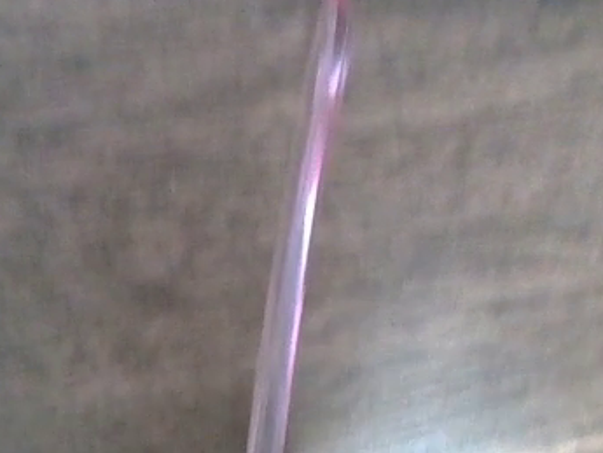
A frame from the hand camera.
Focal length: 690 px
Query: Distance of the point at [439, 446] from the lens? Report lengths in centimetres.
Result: It's about 10.1 cm away.
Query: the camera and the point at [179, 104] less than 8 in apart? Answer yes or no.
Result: Yes.
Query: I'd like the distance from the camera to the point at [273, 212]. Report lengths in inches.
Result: Close to 3.6 in.
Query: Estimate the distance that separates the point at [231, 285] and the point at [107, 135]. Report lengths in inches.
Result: Just about 1.0 in.
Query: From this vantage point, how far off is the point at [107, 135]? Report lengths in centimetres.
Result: That's 8.8 cm.
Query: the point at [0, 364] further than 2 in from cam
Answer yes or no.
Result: Yes.
